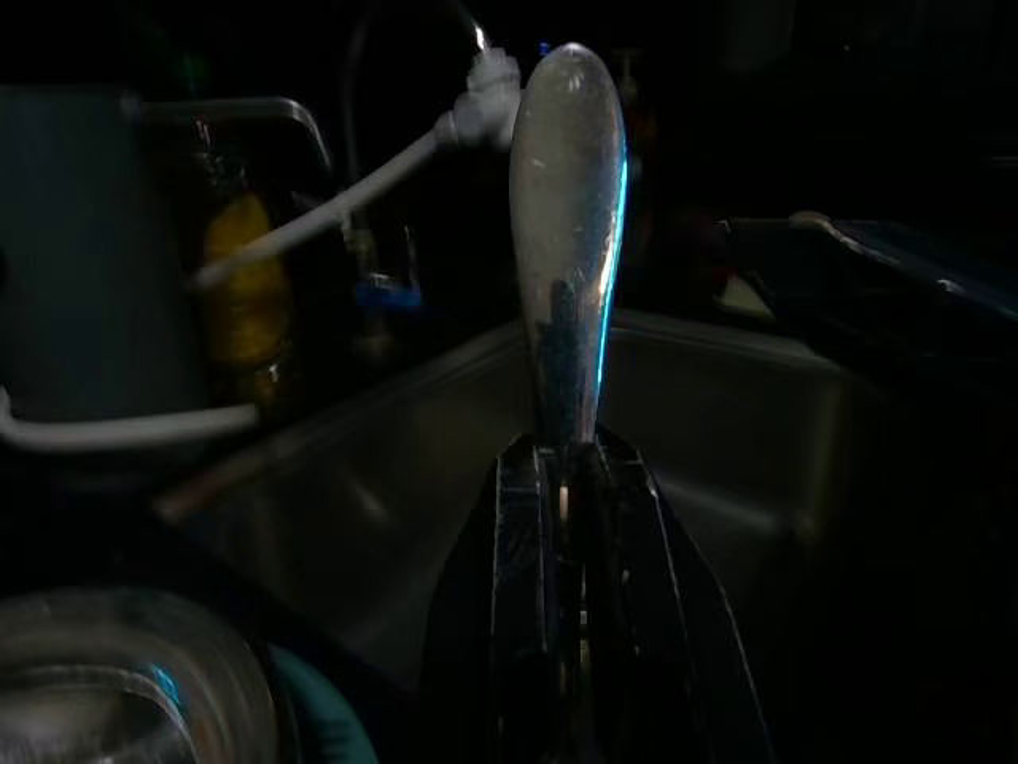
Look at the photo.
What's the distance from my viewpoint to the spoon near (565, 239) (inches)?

4 in

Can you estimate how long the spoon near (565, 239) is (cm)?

6 cm

